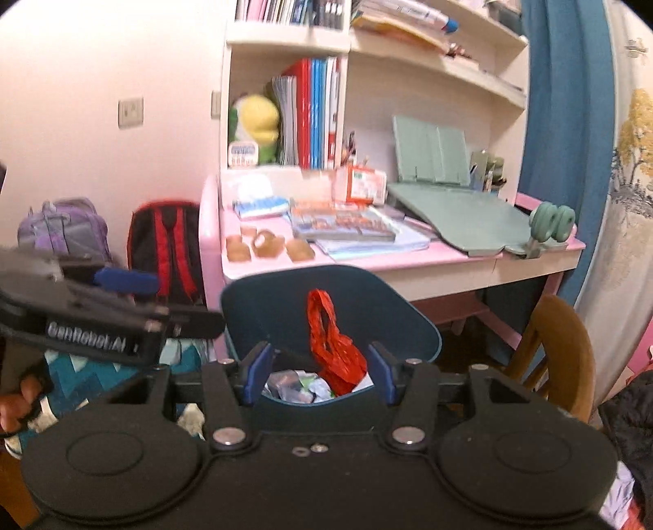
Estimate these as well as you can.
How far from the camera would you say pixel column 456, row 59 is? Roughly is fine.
About 72 cm
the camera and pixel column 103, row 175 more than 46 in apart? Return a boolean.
False
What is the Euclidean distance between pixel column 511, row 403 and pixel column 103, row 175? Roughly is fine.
About 106 cm
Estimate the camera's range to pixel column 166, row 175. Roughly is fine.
About 82 cm
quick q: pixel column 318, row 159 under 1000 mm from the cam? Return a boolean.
True
